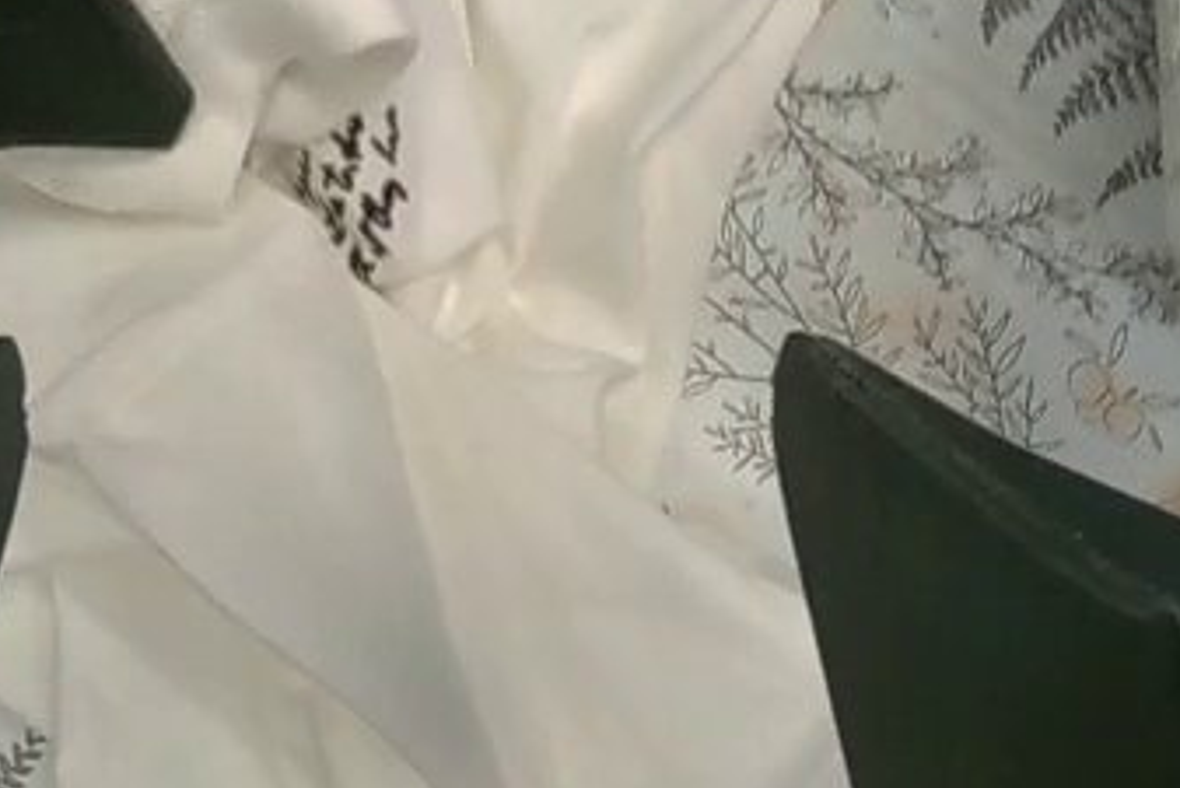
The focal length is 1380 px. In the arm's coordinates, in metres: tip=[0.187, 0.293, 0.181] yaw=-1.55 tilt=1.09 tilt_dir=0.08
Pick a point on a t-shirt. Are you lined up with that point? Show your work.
T-shirt: at (516, 145)
Spot straight below the gripper: (473, 424)
Error right in the picture ≈ 0.008 m
Error up in the picture ≈ 0.061 m
Picture right, in the arm's axes = (cos(yaw), sin(yaw)) = (cos(-1.55), sin(-1.55)) = (0.021, -1.000)
Picture up, in the arm's axes = (-sin(yaw), cos(yaw)) = (1.000, 0.021)
Move = error right × picture right + error up × picture up = 0.008 × (0.021, -1.000) + 0.061 × (1.000, 0.021) = (0.061, -0.007) m
New position = tip + move = (0.187, 0.293) + (0.061, -0.007) = (0.248, 0.286) m
Length of the move = √(0.061² + (-0.007)²) = 0.061 m
Lined up (within 0.02 m)? 0.061 ≥ 0.02, so no
